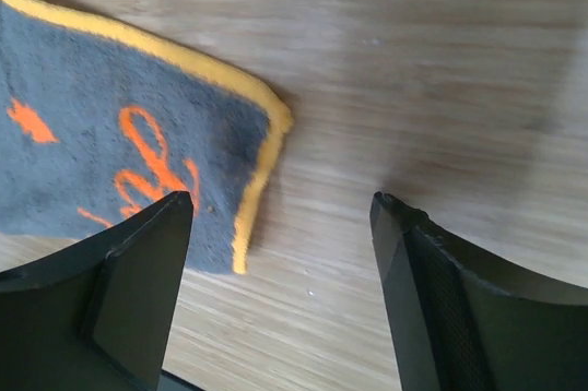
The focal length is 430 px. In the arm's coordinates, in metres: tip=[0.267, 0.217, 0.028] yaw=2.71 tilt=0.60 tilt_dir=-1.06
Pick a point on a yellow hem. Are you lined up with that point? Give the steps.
Yellow hem: at (190, 61)
Spot straight below the gripper: (302, 178)
Gap right in the picture ≈ -0.046 m
Gap up in the picture ≈ 0.039 m
Picture right, in the arm's axes = (cos(yaw), sin(yaw)) = (cos(2.71), sin(2.71)) = (-0.908, 0.418)
Picture up, in the arm's axes = (-sin(yaw), cos(yaw)) = (-0.418, -0.908)
Move = gap right × picture right + gap up × picture up = -0.046 × (-0.908, 0.418) + 0.039 × (-0.418, -0.908) = (0.025, -0.055) m
Target = tip + move = (0.267, 0.217) + (0.025, -0.055) = (0.292, 0.162) m
Distance to move = √(0.025² + (-0.055)²) = 0.060 m
Lined up (within 0.02 m)? 0.060 ≥ 0.02, so no
